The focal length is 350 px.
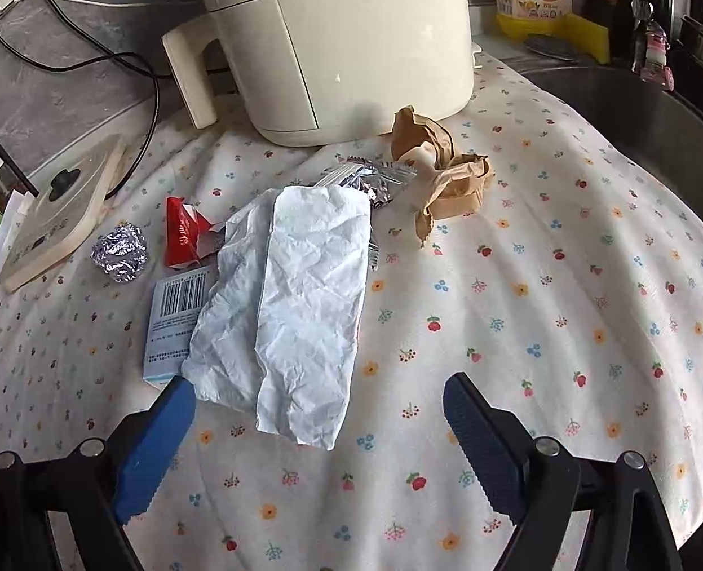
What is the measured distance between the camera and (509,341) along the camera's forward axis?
154 mm

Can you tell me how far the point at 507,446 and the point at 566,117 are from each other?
27.5 centimetres

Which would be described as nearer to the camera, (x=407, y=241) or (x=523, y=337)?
(x=523, y=337)

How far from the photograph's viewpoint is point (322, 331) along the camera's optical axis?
0.143 meters

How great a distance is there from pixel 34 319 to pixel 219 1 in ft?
1.033

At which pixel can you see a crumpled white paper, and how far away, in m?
(300, 311), 0.144 m

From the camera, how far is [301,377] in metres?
0.135

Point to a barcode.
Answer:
(184, 295)

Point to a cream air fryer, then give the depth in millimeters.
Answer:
[323,8], 165 millimeters

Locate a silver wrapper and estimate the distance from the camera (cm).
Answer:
(367, 179), 19.7 cm

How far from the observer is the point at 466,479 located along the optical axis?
12.3 cm

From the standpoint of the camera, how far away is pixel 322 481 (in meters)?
0.132

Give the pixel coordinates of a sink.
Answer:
(656, 136)

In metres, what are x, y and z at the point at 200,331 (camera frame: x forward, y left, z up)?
(0.152, 0.071, -0.022)

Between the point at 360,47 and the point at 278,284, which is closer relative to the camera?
the point at 278,284

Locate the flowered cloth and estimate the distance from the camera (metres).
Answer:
(543, 322), 0.155 metres

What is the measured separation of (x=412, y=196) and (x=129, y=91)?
0.415 m

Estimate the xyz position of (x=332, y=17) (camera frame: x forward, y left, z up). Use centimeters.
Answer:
(17.1, 0.7, 16.9)

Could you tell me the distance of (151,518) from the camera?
0.410ft

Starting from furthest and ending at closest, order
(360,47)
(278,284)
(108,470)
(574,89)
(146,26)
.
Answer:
(574,89) → (146,26) → (360,47) → (278,284) → (108,470)

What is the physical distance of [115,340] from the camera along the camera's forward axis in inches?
7.69

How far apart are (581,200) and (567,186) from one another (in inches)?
0.62

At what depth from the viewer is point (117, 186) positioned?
0.989 feet
